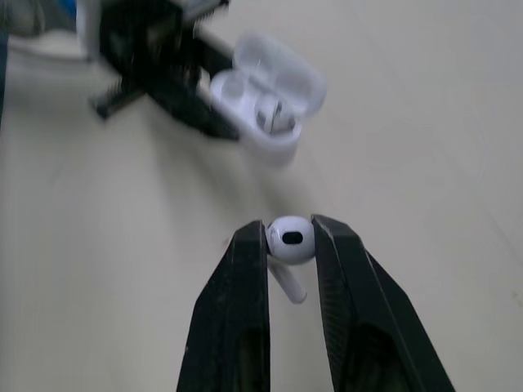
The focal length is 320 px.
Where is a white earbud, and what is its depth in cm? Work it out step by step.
Location: (289, 234)
Opposite edges: (290, 216), (290, 265)
Size in the image = 265 − 216 = 49 px
Physical size ≈ 1.4 cm
Distance from the camera = focal length × physical size ÷ size in the image = 320 × 1.4 ÷ 49 = 9.1 cm
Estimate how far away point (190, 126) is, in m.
0.18
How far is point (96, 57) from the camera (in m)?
0.18
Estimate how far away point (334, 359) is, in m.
0.07
